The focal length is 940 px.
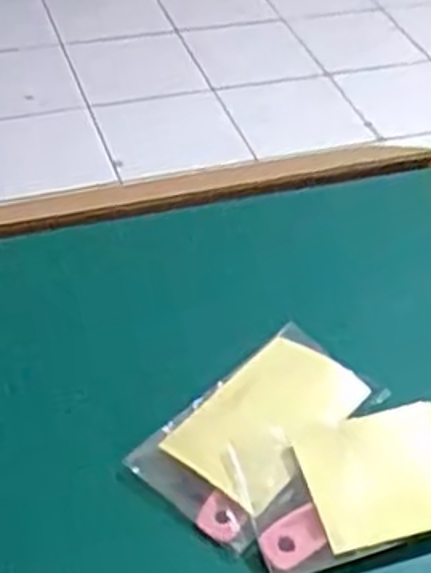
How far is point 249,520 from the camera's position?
0.42 m

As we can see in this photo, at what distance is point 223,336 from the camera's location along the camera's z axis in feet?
1.67

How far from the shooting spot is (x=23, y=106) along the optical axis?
7.195ft

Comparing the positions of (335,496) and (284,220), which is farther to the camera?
(284,220)

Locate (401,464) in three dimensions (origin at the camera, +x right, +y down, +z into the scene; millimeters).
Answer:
(85, 81, 430)

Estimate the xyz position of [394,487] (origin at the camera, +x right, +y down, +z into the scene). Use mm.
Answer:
(81, 90, 423)

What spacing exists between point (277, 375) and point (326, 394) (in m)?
0.03

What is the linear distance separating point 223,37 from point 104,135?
0.49m

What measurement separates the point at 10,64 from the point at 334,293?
6.195 feet

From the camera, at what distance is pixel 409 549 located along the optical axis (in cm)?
41.8

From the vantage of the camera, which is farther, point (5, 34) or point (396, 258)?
point (5, 34)

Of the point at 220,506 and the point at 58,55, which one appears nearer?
the point at 220,506

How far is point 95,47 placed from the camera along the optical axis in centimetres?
233.3

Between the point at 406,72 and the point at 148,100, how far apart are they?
67.5cm

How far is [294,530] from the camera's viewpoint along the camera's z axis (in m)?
0.42

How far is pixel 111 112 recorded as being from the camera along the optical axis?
2234 millimetres

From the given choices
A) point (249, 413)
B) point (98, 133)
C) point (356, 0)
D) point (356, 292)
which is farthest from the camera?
point (356, 0)

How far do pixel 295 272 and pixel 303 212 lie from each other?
0.06 metres

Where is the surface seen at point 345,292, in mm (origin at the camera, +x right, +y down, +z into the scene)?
(76, 3, 547)

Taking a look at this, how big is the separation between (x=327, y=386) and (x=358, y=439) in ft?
0.11

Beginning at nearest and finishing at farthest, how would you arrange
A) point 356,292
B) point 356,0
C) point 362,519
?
1. point 362,519
2. point 356,292
3. point 356,0

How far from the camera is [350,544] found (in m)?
0.41

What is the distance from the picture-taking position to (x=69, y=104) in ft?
7.27
